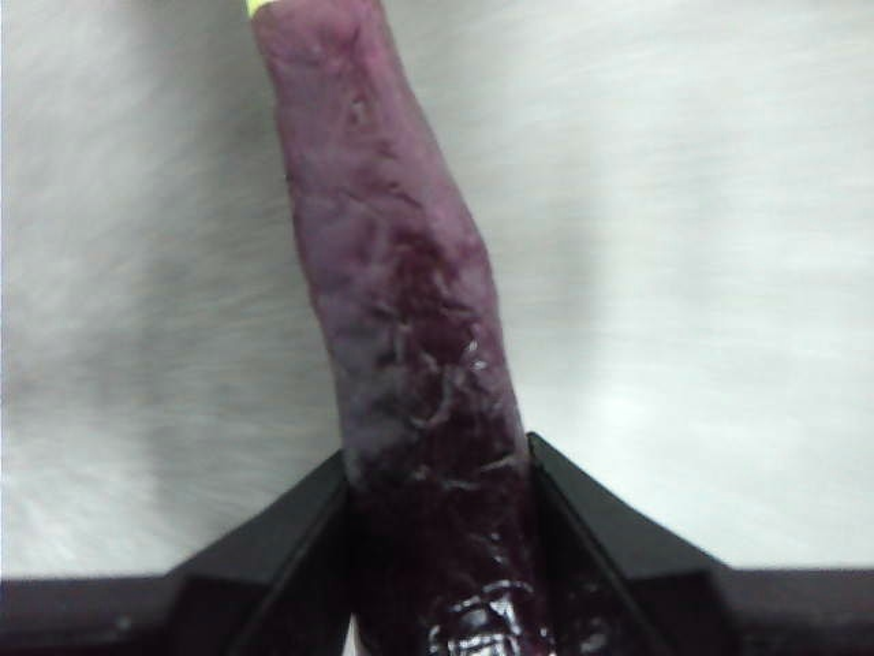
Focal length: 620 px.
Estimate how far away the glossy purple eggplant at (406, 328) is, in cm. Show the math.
True span ≈ 2.9 cm
Edge pixels: (325, 343), (497, 312)
Apparent span = √((497 - 325)² + (343 - 312)²) = 175 px
Distance from the camera = focal length × true span / apparent span = 620 × 2.9 / 175 = 10.3 cm
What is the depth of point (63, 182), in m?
0.14
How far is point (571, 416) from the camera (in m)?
0.17
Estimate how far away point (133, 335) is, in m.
0.14
